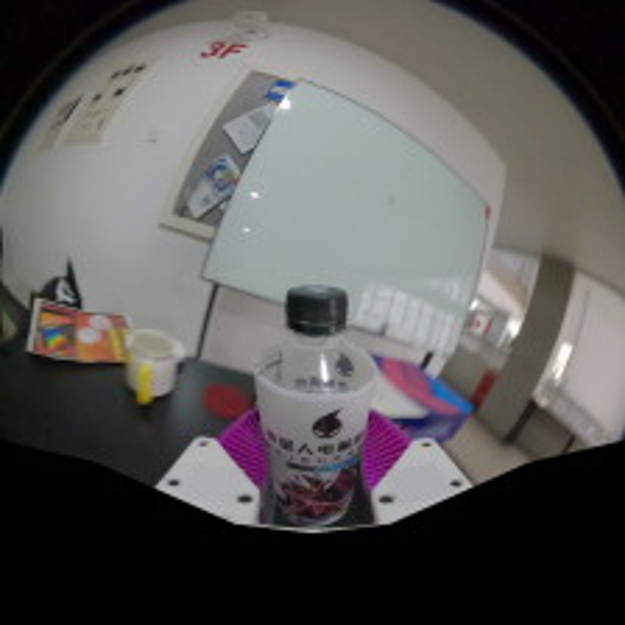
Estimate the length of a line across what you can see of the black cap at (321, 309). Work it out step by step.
Physical size ≈ 2.4 cm
Opposite edges: (288, 309), (347, 309)
Size in pixels = 347 - 288 = 59 px
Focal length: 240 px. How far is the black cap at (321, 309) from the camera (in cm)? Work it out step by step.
Distance = focal length * physical size / size in pixels = 240 * 2.4 / 59 = 9.8 cm
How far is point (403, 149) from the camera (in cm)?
82.4
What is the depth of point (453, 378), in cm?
383.3
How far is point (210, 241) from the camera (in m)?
1.068
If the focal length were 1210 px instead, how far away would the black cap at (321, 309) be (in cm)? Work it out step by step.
Distance = focal length * physical size / size in pixels = 1210 * 2.4 / 59 = 49.2 cm
